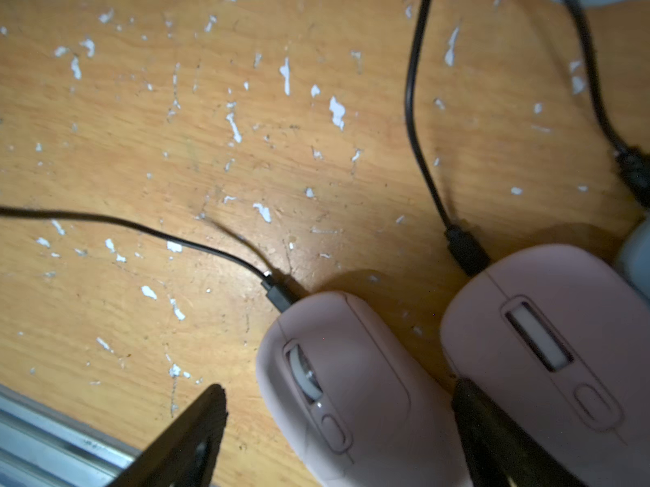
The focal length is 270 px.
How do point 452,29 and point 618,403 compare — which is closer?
point 618,403

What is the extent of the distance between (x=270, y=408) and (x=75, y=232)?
0.134m

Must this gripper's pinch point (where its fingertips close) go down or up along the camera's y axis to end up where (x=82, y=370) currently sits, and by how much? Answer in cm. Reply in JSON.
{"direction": "down", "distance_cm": 1.9}

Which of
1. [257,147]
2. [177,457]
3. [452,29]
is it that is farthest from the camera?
[257,147]

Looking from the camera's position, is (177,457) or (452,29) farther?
(452,29)

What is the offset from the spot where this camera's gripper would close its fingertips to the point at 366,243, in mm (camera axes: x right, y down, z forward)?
(10, -50, 20)

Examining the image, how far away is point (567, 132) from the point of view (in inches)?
3.63

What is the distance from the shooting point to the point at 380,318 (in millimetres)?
118

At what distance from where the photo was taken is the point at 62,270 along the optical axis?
0.500ft

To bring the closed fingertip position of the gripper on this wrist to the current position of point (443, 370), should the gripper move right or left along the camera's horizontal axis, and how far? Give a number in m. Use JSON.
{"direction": "right", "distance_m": 0.043}

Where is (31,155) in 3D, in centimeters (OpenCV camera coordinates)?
(-14.8, -4.2, 14.2)

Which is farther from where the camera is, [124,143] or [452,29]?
[124,143]

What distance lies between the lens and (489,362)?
8.7 centimetres

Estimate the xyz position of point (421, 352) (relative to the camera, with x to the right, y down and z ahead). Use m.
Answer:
(0.042, 0.044, 0.117)

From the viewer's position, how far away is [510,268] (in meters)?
0.087

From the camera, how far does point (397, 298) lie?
0.116m

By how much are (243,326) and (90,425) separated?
12.7cm

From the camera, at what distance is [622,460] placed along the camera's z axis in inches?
2.82

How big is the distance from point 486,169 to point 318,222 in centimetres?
6.7

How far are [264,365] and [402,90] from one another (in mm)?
110

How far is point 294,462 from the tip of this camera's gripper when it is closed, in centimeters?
7.6

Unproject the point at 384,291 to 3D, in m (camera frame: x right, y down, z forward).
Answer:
(0.026, 0.019, 0.116)

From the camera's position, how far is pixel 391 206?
109 millimetres

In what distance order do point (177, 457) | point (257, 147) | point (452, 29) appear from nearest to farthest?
point (177, 457)
point (452, 29)
point (257, 147)

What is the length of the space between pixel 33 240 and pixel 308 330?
0.164 m

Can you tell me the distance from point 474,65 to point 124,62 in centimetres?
14.5

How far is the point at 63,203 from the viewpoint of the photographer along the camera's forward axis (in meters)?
0.144
